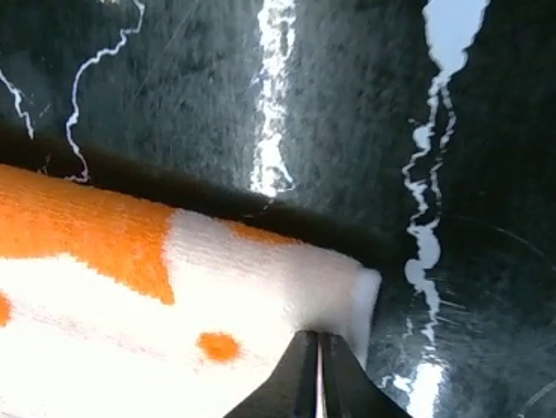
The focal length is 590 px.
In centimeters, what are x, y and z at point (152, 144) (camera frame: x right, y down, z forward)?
(-3.1, -1.6, 15.3)

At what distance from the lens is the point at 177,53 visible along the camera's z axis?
0.138 m

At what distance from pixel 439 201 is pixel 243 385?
7.6 cm

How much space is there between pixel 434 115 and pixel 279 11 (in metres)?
0.038

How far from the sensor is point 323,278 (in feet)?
0.459

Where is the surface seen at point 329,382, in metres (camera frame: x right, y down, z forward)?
(0.009, 0.032, 0.106)

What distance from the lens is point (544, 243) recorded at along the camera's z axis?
0.124 meters

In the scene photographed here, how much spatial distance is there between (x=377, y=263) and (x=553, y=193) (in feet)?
0.144

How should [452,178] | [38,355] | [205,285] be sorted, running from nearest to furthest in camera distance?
1. [452,178]
2. [205,285]
3. [38,355]

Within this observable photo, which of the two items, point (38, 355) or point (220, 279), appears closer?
point (220, 279)

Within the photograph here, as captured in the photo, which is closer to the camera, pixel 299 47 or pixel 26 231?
pixel 299 47

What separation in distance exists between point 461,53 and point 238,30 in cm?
4.7

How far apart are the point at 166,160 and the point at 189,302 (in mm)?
36

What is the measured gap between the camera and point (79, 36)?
146 mm

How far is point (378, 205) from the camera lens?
0.136m

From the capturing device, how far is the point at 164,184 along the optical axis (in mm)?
157

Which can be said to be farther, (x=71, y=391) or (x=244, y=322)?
(x=71, y=391)

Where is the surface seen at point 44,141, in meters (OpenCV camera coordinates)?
(-0.062, -0.018, 0.166)

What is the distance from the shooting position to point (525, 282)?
13.0 cm

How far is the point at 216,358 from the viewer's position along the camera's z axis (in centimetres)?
16.1

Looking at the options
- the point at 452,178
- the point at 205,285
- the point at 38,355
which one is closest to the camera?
the point at 452,178

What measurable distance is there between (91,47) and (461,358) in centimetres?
11.8

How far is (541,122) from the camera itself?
0.372ft
